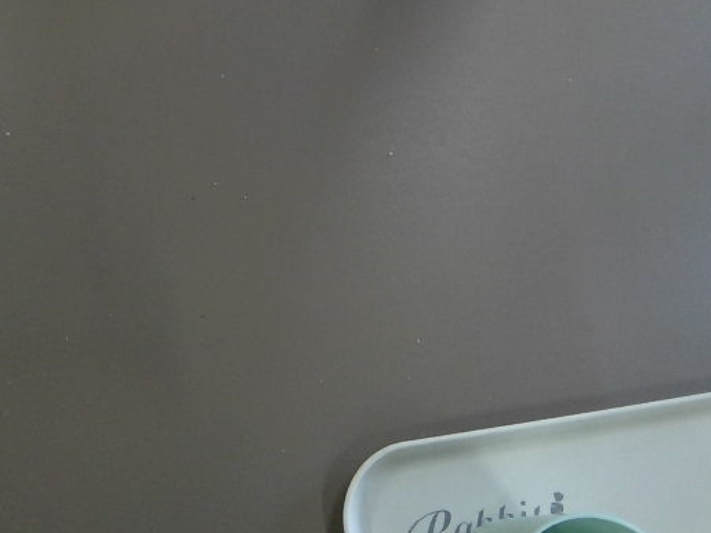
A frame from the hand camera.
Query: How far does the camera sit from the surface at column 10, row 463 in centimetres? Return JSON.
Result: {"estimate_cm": 28.7}
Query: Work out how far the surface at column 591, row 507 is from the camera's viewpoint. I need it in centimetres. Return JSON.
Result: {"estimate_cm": 33.3}
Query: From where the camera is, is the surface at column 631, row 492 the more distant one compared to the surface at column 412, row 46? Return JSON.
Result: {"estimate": false}
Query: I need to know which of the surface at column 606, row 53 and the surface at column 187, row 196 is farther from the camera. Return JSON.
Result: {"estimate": "surface at column 606, row 53"}
